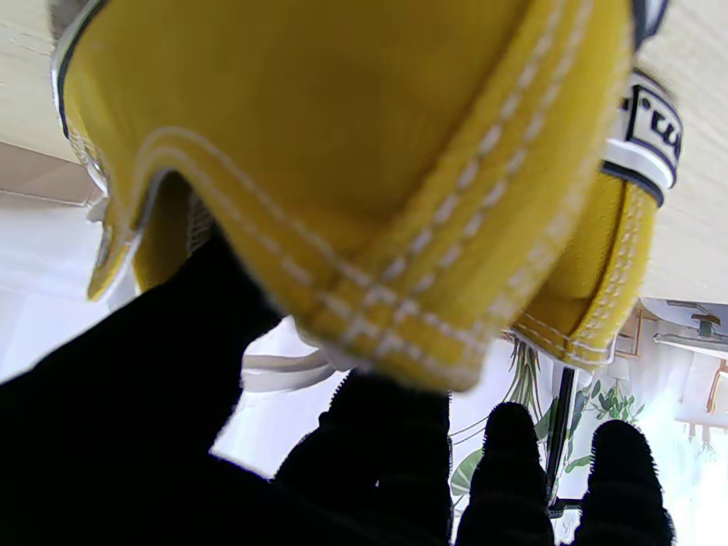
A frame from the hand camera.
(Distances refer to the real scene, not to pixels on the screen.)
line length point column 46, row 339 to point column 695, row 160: 58.8 centimetres.
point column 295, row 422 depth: 57.9 centimetres.
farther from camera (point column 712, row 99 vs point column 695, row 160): Point column 695, row 160.
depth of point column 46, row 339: 46.6 centimetres.
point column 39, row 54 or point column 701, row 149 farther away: Point column 39, row 54.
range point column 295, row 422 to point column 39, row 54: 50.5 centimetres.
